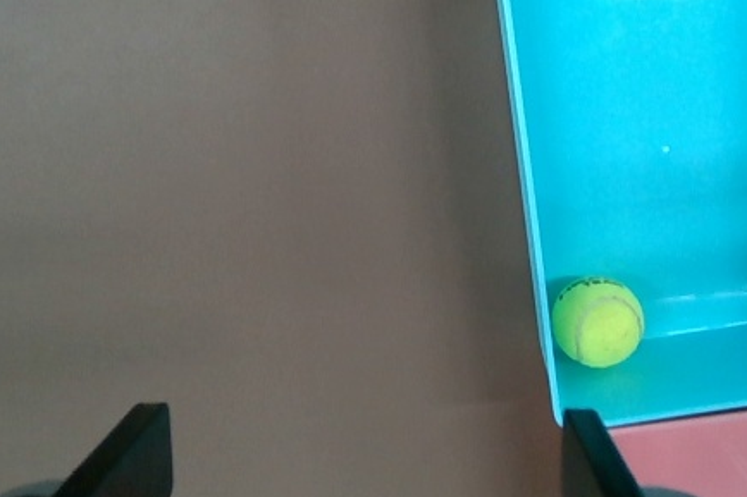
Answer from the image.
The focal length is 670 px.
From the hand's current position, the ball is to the right.
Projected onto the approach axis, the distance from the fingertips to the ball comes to 29.9 cm.
